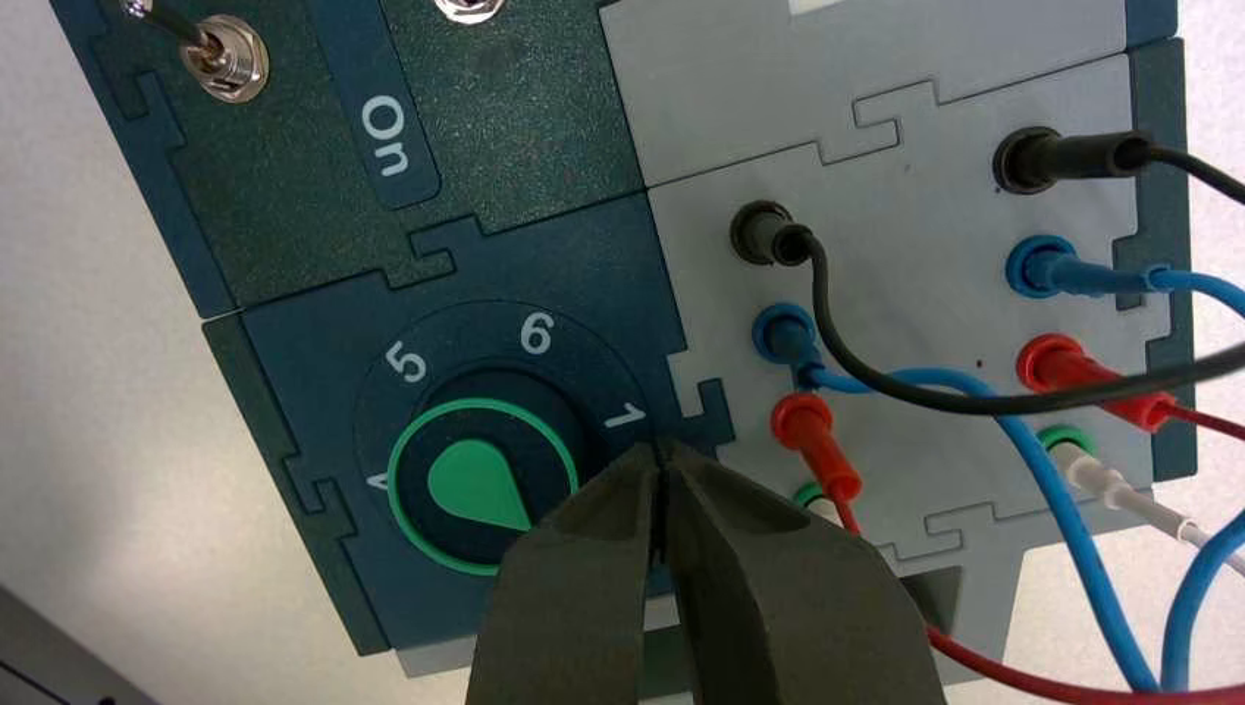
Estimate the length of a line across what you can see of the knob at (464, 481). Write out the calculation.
Real size ≈ 4.6 cm
Edge pixels: (408, 539), (556, 390)
Apparent size = √((556 - 408)² + (539 - 390)²) = 210 px
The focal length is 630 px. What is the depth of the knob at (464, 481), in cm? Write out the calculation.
Depth = focal length × real size / apparent size = 630 × 4.6 / 210 = 13.8 cm
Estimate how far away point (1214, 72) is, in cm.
15.0
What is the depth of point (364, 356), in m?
0.15
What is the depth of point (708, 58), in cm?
12.7
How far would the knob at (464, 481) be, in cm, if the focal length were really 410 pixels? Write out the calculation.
Depth = focal length × real size / apparent size = 410 × 4.6 / 210 = 9.0 cm
